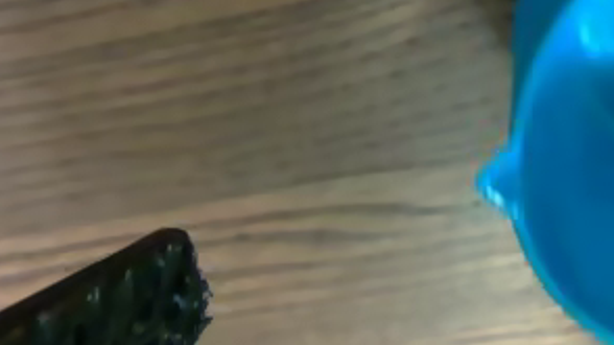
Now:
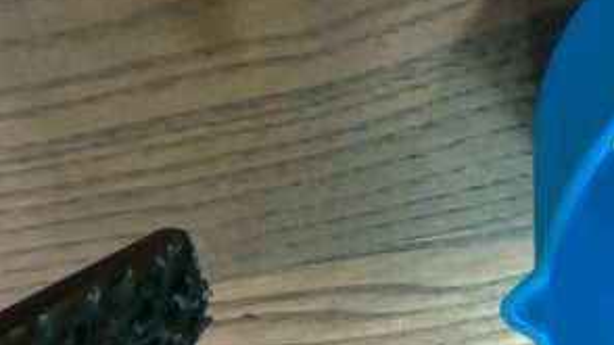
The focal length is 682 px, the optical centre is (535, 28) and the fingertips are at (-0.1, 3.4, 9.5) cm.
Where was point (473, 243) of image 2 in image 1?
[457, 163]
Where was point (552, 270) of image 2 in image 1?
[524, 146]
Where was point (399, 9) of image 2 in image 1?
out of view
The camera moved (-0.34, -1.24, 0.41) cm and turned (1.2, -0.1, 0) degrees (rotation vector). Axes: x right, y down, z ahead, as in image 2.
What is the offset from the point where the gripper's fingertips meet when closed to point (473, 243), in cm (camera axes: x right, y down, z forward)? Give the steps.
Match in image 1: (457, 163)
Lens distortion: small
Without the rotation = (457, 163) rotated by (-1.2, 0.1, 0) degrees = (458, 178)
Shift in y = 178 - 243 = -65 px
Pixels from centre = 178 - 28 = 150 px
Depth = (focal length · move down - pixels from centre · move ahead) / shift = (682 · (-1.24) - 150 · 0.41) / (-65) = (-845.68 - 61.5) / (-65) = -907.18 / (-65) = 14.0 cm
Right of the camera = (x - centre x) · depth / focal length = (473 - 535) · 14.0 / 682 = -1.3 cm
Down from the camera = (y - centre y) · depth / focal length = (243 - 28) · 14.0 / 682 = 4.4 cm
Offset = (right, down, depth) - fingertips = (-1.3, 4.4, 14.0) - (-0.1, 3.4, 9.5) = (-1.2, 1.0, 4.5) cm
Between the fingers? no
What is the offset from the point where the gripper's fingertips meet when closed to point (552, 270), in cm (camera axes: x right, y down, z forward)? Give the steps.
Match in image 1: (524, 146)
Lens distortion: small
Without the rotation = (524, 146) rotated by (-1.2, 0.1, 0) degrees = (525, 161)
Shift in y = 161 - 270 = -109 px
Pixels from centre = 161 - 28 = 133 px
Depth = (focal length · move down - pixels from centre · move ahead) / shift = (682 · (-1.24) - 133 · 0.41) / (-109) = (-845.68 - 54.53) / (-109) = -900.21 / (-109) = 8.3 cm
Right of the camera = (x - centre x) · depth / focal length = (552 - 535) · 8.3 / 682 = 0.2 cm
Down from the camera = (y - centre y) · depth / focal length = (270 - 28) · 8.3 / 682 = 2.9 cm
Offset = (right, down, depth) - fingertips = (0.2, 2.9, 8.3) - (-0.1, 3.4, 9.5) = (0.3, -0.5, -1.2) cm
Between the fingers? yes
